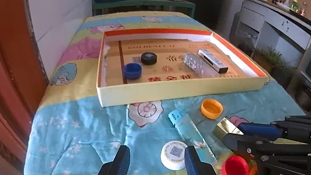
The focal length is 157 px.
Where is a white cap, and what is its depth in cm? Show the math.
Pixel: (172, 154)
Endpoints: (171, 170), (174, 140)
Apparent size = sqrt((174 - 171)**2 + (170 - 140)**2) = 30 px
Physical size ~ 3.1 cm
Distance = focal length * physical size / apparent size = 157 * 3.1 / 30 = 16.2 cm
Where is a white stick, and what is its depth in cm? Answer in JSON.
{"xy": [213, 60], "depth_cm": 29.5}
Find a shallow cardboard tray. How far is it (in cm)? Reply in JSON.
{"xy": [178, 93], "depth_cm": 21.9}
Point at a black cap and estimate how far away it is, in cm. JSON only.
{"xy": [149, 58], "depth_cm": 27.3}
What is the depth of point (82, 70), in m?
0.263
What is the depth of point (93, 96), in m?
0.213
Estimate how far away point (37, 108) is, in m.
0.201
